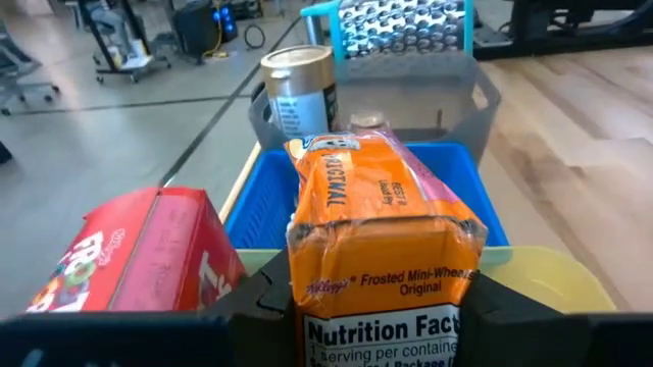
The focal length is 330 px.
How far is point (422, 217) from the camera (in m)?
0.07
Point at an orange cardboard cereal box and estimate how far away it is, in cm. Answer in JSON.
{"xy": [386, 234], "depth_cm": 6.5}
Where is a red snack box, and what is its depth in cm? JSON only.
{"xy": [150, 260], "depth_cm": 8.1}
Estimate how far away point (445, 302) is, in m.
0.07
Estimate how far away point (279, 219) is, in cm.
24.9
